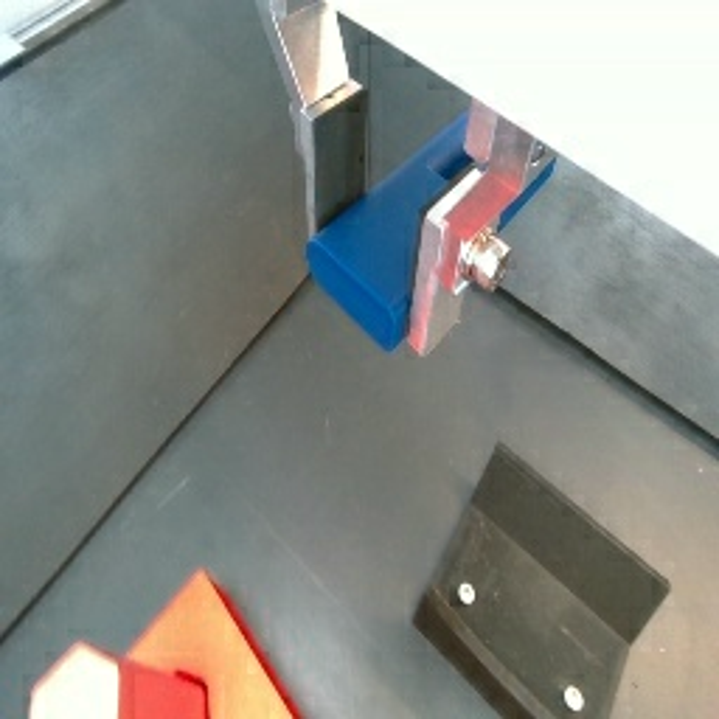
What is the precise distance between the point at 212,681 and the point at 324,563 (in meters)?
0.096

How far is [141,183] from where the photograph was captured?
0.328 metres

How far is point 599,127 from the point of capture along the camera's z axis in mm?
67

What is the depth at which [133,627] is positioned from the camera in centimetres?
29.8

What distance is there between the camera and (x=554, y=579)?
299mm

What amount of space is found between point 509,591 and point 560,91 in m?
0.283

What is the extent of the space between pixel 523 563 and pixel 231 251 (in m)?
0.289

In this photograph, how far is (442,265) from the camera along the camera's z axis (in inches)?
4.42

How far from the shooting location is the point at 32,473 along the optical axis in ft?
0.974

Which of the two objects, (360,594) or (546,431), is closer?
(360,594)

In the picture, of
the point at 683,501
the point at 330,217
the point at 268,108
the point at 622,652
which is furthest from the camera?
the point at 268,108

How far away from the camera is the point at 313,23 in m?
0.123

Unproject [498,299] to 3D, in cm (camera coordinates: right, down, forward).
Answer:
(13.6, -4.4, 40.7)

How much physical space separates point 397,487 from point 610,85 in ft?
0.954

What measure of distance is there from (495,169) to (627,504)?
0.994ft

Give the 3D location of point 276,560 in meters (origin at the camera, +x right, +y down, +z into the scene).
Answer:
(-0.054, 0.107, 0.315)

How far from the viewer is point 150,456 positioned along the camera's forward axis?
0.339 meters

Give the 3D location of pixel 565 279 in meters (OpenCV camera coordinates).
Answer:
(0.184, -0.053, 0.375)

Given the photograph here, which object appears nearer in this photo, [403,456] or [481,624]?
[481,624]

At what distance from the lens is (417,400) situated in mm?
366

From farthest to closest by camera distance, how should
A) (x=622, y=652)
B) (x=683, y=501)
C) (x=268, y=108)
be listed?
(x=268, y=108)
(x=683, y=501)
(x=622, y=652)

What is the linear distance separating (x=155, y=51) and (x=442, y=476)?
0.326 meters
